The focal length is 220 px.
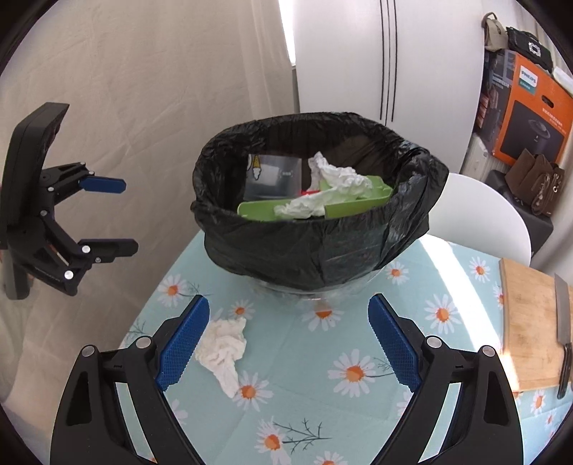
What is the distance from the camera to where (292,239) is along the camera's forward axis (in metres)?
0.142

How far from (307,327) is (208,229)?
185 mm

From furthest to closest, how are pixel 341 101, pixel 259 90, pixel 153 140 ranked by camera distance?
pixel 341 101, pixel 259 90, pixel 153 140

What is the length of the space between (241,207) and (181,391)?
265 millimetres

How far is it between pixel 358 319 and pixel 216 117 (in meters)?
0.685

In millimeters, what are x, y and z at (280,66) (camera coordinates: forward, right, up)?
(826, -27, 824)

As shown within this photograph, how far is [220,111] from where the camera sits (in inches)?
24.27

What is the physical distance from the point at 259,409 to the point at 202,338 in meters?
0.118

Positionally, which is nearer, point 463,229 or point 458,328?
point 458,328

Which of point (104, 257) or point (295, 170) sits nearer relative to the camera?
point (104, 257)

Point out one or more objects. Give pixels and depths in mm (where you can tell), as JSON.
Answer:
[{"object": "white chair", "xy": [480, 214]}, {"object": "cleaver", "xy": [563, 322]}, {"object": "wooden cutting board", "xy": [529, 322]}, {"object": "black bag", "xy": [322, 246], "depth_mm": 146}]

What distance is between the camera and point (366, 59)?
75.6 centimetres

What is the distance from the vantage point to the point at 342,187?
244 millimetres

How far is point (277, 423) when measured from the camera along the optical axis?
19.3cm

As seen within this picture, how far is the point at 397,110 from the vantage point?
89.3cm

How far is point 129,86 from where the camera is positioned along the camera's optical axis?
314 mm

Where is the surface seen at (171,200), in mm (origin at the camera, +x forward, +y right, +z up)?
(557, -323, 105)

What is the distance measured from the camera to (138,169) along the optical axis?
1.402 ft
